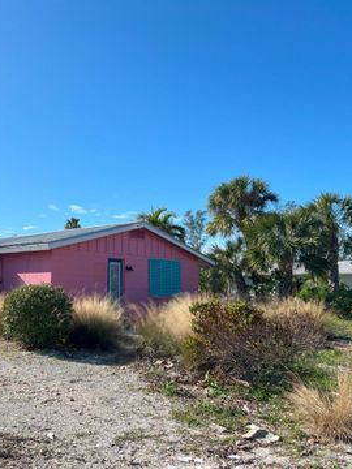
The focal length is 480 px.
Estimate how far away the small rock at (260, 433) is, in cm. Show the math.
Edge pixels: (244, 432), (280, 439)
Physical span ~ 35.3 cm
Span in pixels = sqrt((280 - 244)**2 + (439 - 432)**2) = 37 px
Depth = focal length * physical span / span in pixels = 480 * 35.3 / 37 = 457.9 cm
